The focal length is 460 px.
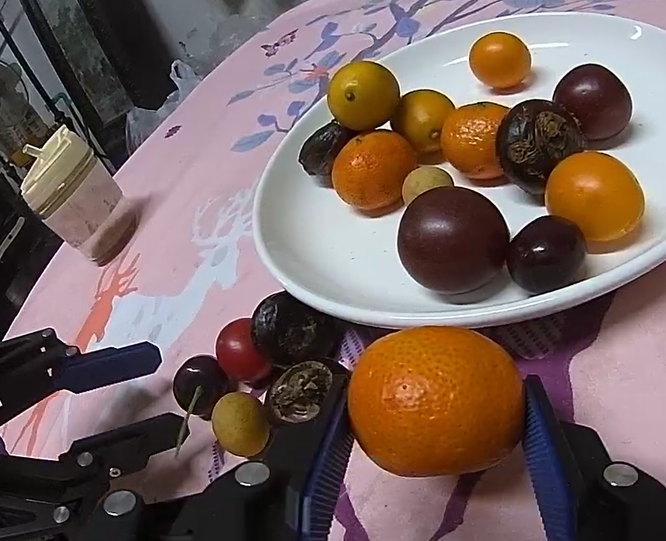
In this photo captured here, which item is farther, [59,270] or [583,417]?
[59,270]

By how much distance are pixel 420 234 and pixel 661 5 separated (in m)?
0.330

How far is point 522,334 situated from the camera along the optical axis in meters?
0.159

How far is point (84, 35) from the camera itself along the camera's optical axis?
141.4 centimetres

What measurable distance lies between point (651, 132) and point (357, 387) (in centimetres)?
19.3

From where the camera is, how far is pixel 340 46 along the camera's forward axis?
48.0 cm

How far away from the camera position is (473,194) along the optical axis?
0.160 meters

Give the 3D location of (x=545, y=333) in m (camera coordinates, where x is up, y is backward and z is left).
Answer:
(-0.023, -0.154, -0.077)

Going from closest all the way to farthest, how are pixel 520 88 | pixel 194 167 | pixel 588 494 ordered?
pixel 588 494
pixel 520 88
pixel 194 167

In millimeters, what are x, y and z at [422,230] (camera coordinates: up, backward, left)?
(14, -162, -32)

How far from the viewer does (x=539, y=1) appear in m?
0.350

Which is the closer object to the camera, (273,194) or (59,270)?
(273,194)

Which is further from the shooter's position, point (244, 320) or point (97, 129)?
point (97, 129)

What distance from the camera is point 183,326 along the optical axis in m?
0.277

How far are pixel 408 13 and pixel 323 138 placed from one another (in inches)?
12.32

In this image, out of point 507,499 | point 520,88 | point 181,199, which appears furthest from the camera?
point 181,199

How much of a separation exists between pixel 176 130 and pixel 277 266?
440mm

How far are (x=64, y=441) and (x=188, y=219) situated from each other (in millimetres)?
200

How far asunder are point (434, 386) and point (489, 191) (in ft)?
0.464

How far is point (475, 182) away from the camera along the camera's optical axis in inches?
8.69

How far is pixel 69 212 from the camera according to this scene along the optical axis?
1.227 ft

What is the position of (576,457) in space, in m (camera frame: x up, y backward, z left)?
(-0.036, -0.073, -0.045)

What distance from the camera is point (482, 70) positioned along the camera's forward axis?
256 millimetres
